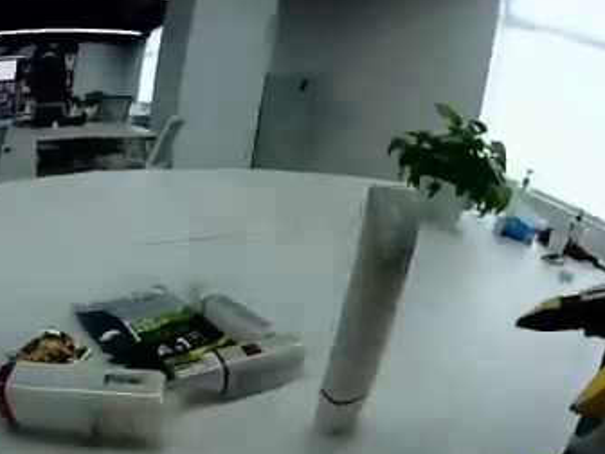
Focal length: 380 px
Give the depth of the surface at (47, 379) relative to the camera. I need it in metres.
0.205 m
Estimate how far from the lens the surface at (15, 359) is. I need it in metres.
0.256 m
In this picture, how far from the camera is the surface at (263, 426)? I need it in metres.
0.261 m
